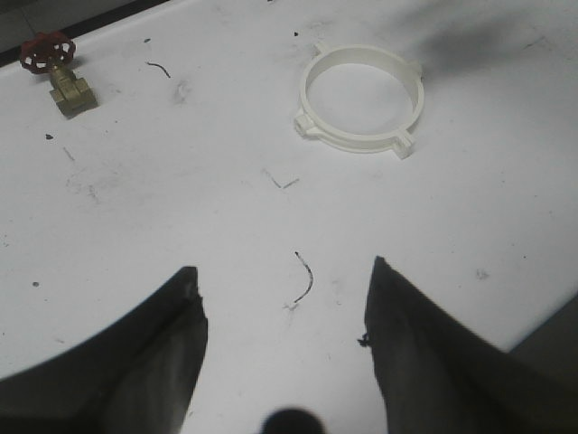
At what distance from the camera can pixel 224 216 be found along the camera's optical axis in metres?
0.38

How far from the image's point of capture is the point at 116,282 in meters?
0.35

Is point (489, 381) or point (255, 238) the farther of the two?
point (255, 238)

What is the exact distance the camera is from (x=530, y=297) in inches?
13.53

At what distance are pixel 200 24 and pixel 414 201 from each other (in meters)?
0.30

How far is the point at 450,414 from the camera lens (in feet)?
0.24

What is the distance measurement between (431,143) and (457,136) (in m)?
0.03

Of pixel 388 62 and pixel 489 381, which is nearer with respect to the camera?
pixel 489 381

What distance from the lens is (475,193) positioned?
388mm

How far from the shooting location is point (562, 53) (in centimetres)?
47.1

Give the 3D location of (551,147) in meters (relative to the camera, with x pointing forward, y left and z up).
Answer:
(0.412, -0.241, 0.045)

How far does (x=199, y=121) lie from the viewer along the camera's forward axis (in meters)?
0.43

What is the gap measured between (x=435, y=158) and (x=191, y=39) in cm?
28.5

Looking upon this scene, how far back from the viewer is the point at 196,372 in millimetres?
109

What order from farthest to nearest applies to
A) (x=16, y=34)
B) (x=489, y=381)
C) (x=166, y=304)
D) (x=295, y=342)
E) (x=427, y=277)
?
(x=16, y=34), (x=427, y=277), (x=295, y=342), (x=166, y=304), (x=489, y=381)

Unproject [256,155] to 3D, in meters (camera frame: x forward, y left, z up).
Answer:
(0.408, 0.031, 0.039)

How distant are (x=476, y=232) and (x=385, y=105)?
0.493 feet

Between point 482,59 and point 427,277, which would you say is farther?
point 482,59

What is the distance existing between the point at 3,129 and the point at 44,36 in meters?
0.10

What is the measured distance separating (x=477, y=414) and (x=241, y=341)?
27.9 cm

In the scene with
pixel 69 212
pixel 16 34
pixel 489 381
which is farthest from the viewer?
pixel 16 34

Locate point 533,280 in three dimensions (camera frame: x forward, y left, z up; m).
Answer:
(0.350, -0.191, -0.066)

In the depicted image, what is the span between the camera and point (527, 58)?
0.47 m
